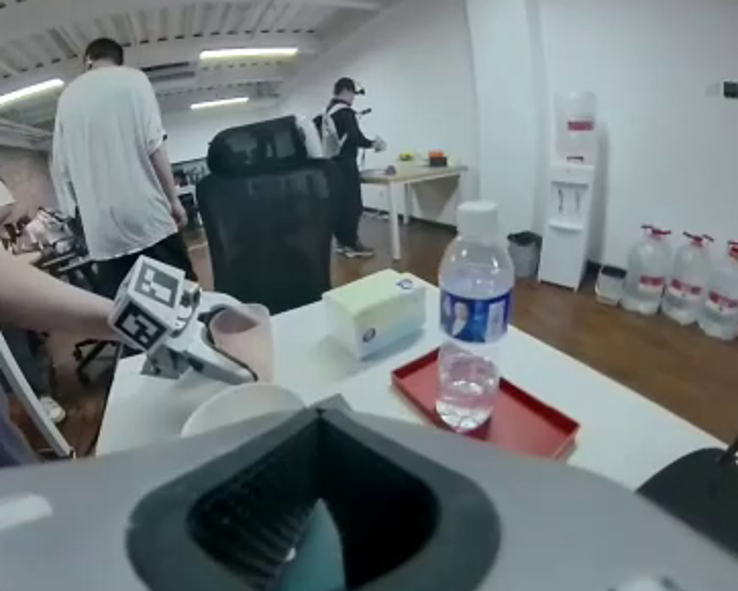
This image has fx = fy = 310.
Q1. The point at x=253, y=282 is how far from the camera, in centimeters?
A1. 98.7

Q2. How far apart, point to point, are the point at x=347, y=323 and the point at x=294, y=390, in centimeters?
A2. 11.6

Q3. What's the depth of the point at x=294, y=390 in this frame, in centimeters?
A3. 39.5

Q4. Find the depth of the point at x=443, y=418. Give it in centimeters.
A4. 32.6

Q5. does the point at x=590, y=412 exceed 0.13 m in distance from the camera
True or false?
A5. True.

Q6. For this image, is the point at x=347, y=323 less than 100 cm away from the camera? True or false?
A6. True.

